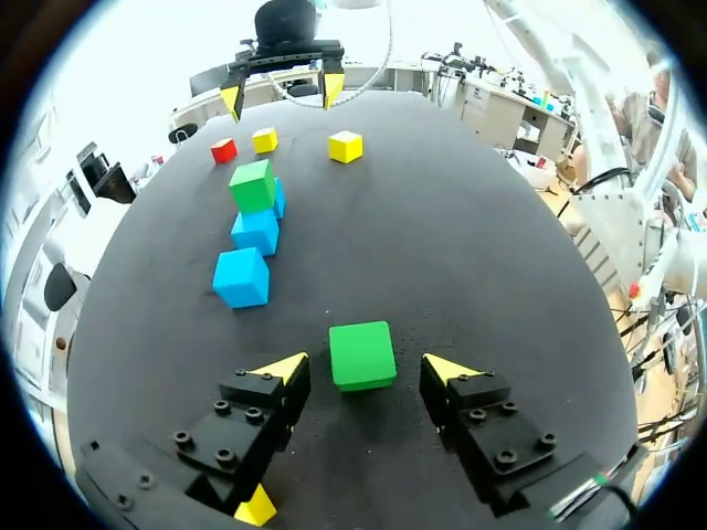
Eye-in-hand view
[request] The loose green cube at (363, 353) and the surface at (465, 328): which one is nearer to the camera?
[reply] loose green cube at (363, 353)
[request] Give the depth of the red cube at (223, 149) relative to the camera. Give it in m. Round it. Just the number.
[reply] 0.28
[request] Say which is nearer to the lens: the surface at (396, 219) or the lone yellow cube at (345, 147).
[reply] surface at (396, 219)
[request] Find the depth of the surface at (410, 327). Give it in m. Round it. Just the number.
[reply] 0.15
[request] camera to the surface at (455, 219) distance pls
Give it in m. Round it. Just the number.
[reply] 0.21
